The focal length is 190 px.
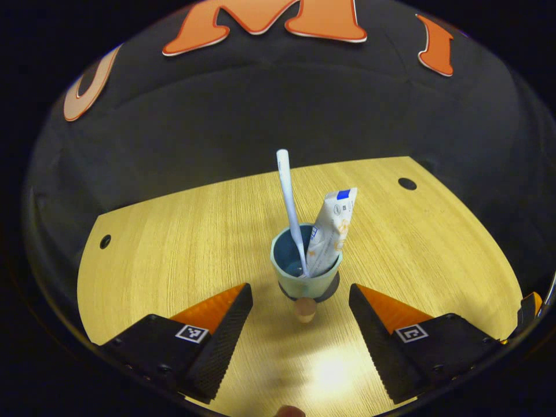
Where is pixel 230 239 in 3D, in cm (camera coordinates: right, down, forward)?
(-9.6, 7.0, 36.1)

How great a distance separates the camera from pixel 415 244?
11.22 inches

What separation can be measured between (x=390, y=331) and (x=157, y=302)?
39.0 cm

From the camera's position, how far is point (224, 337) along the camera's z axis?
78 millimetres

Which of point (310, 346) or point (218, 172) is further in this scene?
point (218, 172)

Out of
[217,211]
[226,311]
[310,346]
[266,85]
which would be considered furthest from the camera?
[217,211]

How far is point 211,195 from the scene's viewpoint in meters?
0.46

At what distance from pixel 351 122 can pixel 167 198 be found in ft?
1.78

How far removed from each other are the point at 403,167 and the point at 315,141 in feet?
0.99

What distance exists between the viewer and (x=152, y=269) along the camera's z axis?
12.72 inches

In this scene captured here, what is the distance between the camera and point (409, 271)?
250mm

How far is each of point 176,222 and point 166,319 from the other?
1.268 feet

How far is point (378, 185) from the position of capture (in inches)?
16.26

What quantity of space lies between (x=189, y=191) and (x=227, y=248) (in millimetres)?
246

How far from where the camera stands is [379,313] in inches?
3.36

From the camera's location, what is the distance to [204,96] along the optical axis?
0.905ft

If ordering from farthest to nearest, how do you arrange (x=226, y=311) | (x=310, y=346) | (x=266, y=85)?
(x=266, y=85) > (x=310, y=346) > (x=226, y=311)

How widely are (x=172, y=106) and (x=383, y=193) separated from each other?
52.1 centimetres

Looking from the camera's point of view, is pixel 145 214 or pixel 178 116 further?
pixel 145 214

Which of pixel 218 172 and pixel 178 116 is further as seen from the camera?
pixel 218 172

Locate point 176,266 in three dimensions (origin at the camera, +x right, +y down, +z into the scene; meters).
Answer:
(-0.212, 0.133, 0.325)

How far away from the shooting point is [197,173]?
43.3cm

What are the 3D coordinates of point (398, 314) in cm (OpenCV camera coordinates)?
(7.2, 7.5, 7.8)
